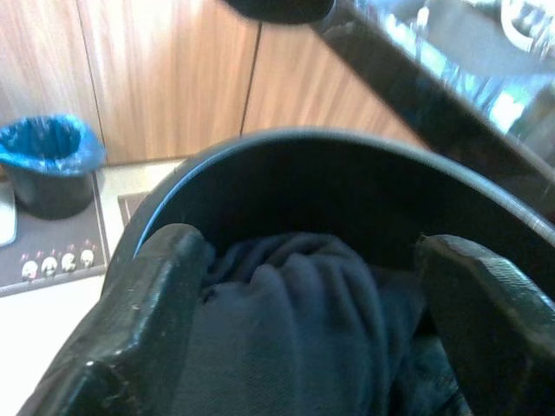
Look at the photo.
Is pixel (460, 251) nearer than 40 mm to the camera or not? No
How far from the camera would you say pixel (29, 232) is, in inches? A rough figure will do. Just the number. 35
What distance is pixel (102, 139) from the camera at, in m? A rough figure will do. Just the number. 1.00
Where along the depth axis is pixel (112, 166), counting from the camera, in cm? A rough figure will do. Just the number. 108
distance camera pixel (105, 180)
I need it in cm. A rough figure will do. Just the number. 104
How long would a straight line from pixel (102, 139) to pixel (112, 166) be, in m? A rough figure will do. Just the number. 0.10
